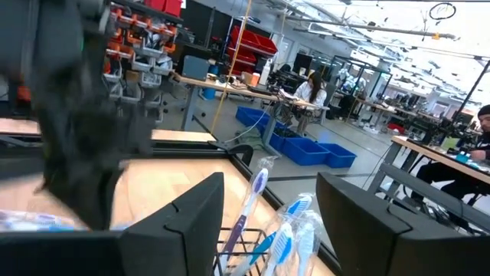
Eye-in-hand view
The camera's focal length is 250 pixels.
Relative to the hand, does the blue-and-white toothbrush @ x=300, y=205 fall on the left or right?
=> Right
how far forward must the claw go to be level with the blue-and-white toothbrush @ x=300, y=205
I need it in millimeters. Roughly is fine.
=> ~129 mm
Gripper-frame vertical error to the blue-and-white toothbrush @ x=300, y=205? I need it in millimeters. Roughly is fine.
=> 105 mm down
